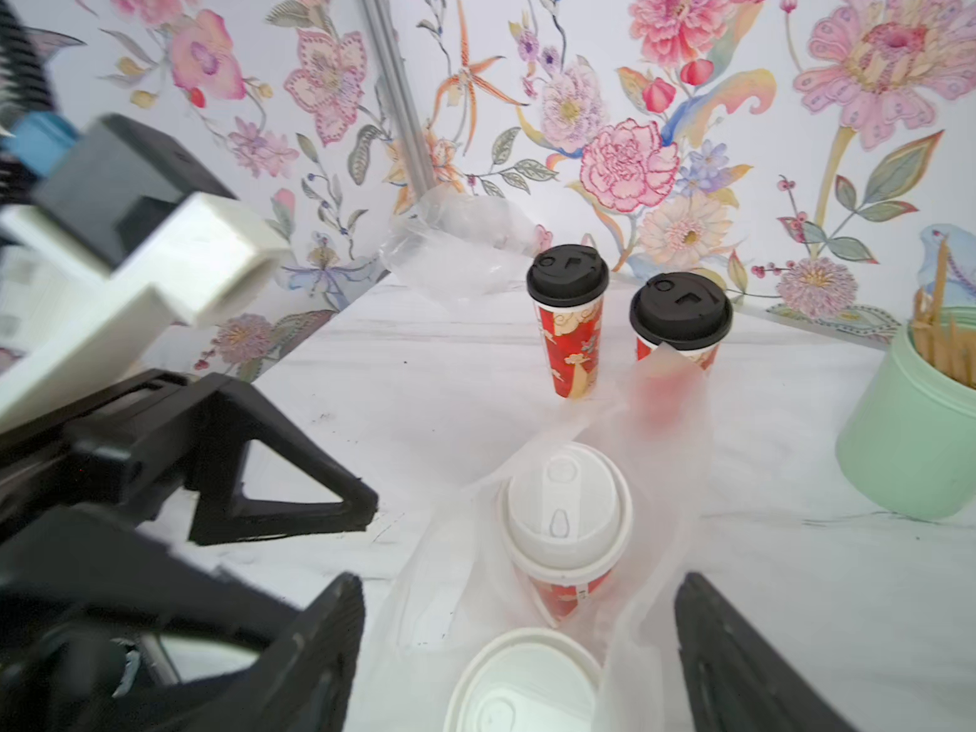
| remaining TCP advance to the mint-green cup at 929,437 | 21.6 cm |
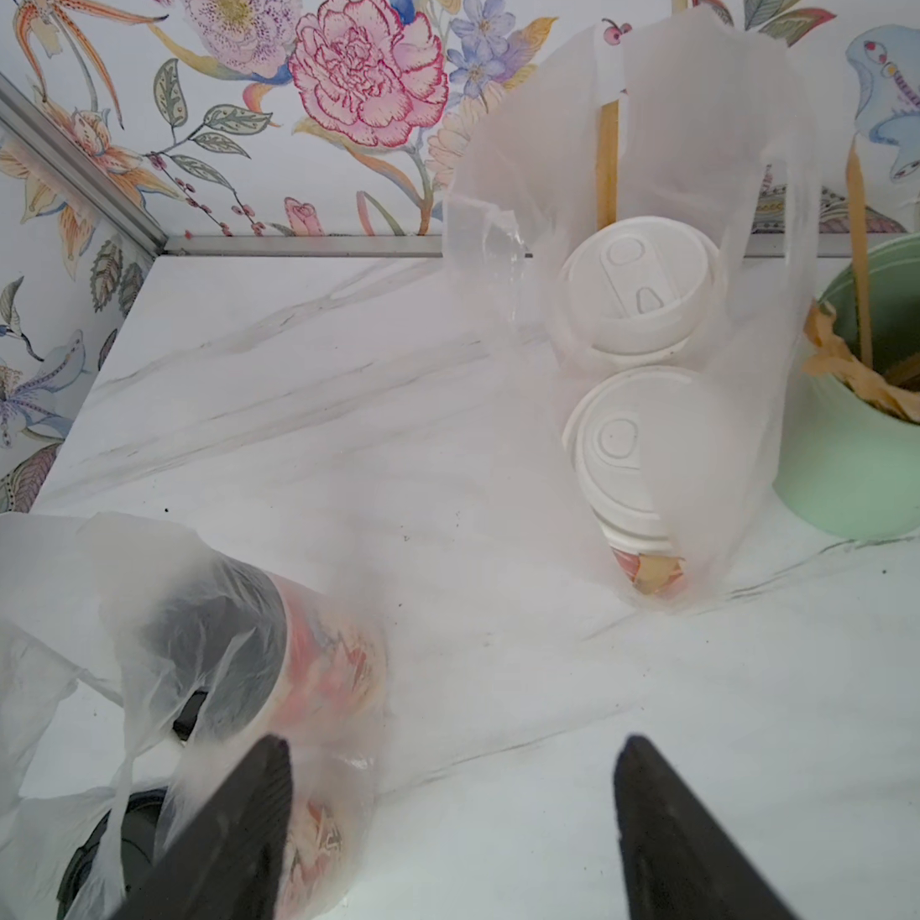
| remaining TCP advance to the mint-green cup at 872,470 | 19.2 cm |
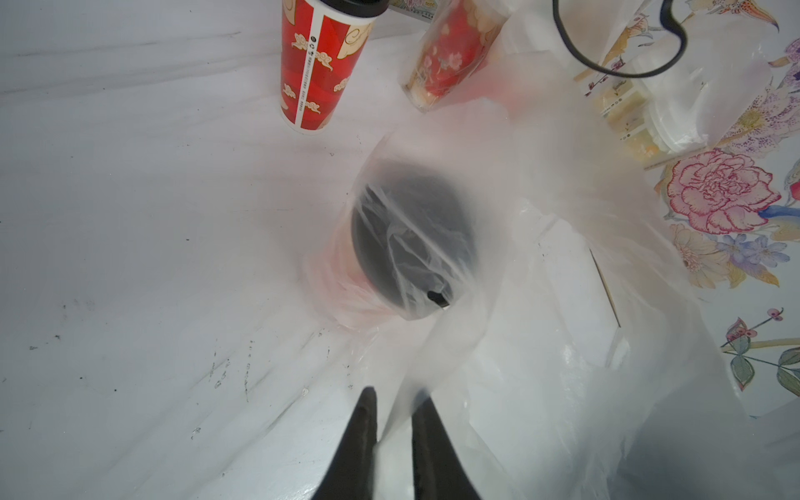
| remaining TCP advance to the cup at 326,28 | 20.7 cm |
